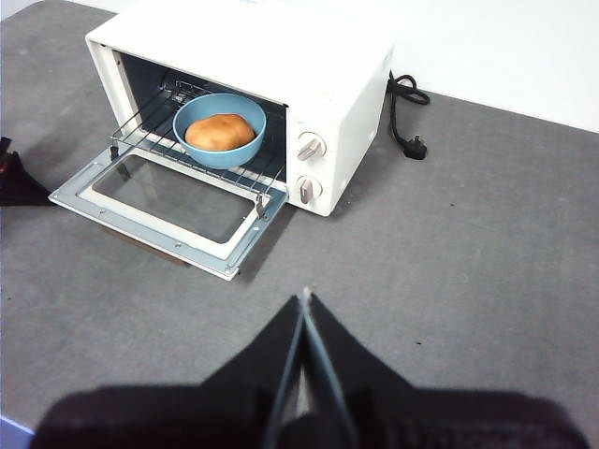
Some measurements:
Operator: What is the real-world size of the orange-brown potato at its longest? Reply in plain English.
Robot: About 8.8 centimeters.
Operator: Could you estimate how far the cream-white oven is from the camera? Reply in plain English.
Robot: That's 50.6 centimeters.
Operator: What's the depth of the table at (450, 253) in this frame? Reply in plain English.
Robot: Maybe 60.4 centimeters.
